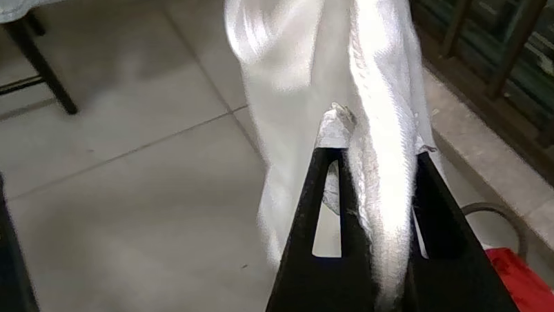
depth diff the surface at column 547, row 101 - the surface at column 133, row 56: -64 cm
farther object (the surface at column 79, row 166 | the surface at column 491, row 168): the surface at column 79, row 166
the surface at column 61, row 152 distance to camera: 116 cm
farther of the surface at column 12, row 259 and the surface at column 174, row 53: the surface at column 174, row 53
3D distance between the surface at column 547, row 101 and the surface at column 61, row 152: 109 cm
